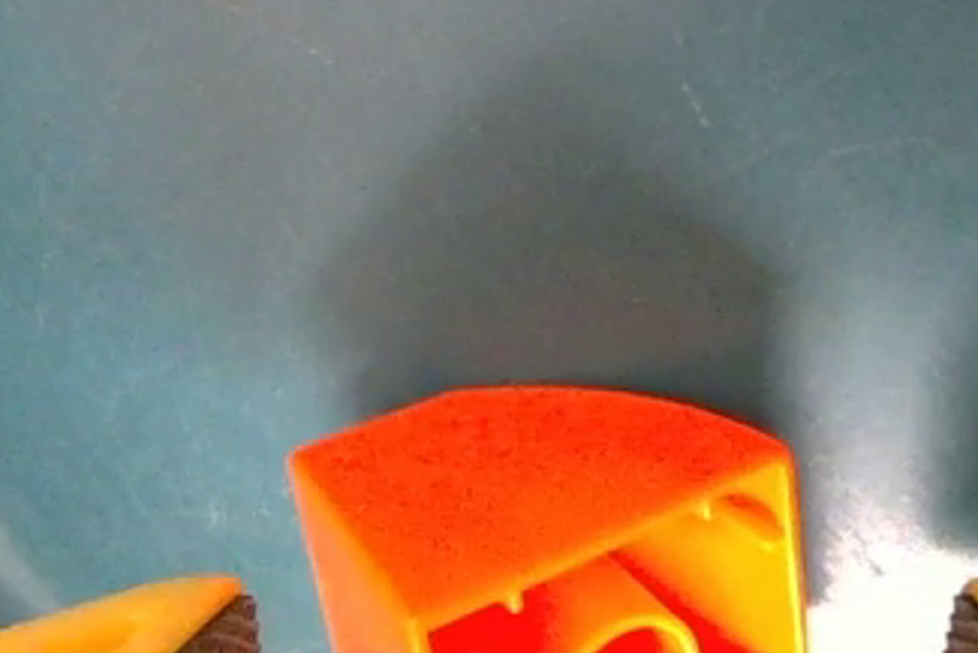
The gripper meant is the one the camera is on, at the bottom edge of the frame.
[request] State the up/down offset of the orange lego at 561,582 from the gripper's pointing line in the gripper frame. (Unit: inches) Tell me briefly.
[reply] 0.3 inches up in the wrist view.
